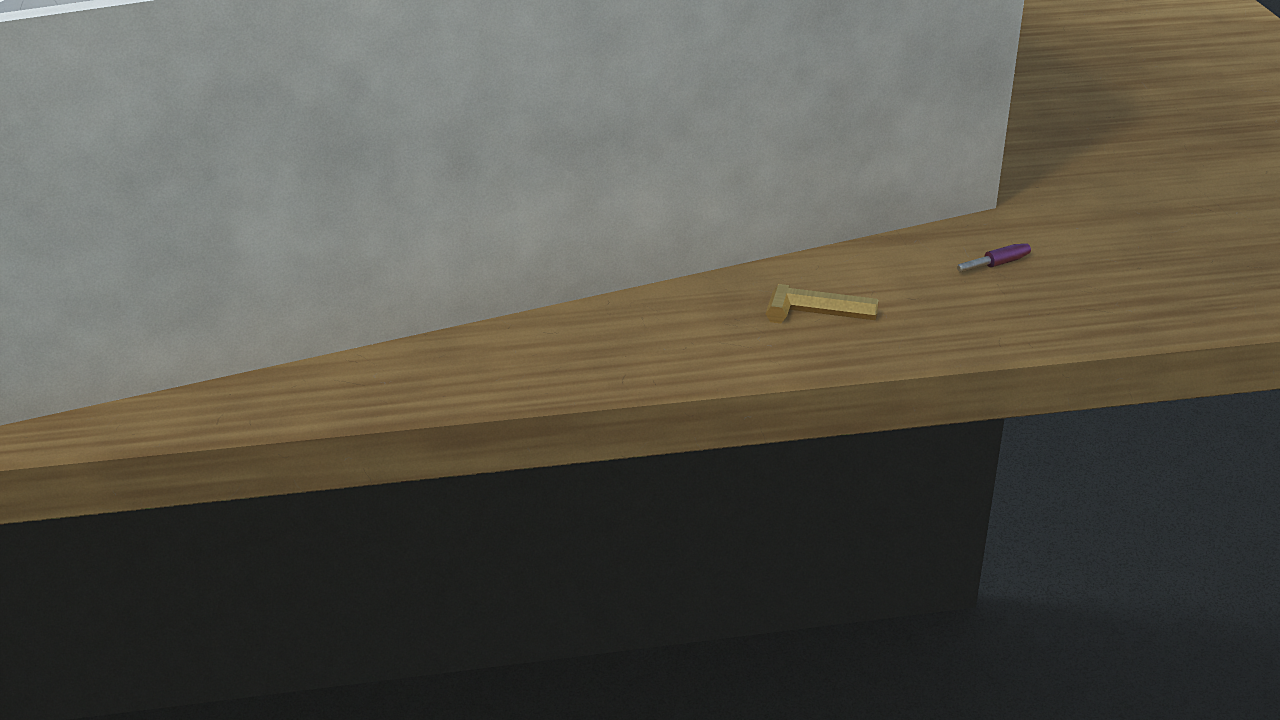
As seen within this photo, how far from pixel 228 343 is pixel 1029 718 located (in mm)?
1140

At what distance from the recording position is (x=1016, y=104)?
95.0 cm

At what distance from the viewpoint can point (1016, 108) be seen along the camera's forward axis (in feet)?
3.103

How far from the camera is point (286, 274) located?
2.303 ft

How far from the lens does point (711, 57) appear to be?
732 mm

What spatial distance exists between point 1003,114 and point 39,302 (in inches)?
17.92

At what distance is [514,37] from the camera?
2.258ft

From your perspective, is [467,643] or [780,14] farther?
[467,643]

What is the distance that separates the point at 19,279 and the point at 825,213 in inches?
14.45

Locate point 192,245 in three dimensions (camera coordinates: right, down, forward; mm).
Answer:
(-182, -47, 678)

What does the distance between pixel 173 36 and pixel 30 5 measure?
0.259 meters

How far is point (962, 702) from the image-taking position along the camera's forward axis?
65.08 inches

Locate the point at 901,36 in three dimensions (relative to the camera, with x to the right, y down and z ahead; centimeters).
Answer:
(12.1, -14.9, 76.7)

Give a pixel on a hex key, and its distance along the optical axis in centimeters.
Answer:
(818, 304), 75.6 centimeters

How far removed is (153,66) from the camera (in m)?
0.633

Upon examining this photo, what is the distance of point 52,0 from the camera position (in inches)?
33.45

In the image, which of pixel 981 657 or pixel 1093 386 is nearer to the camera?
pixel 1093 386

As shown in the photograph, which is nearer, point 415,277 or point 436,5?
point 436,5
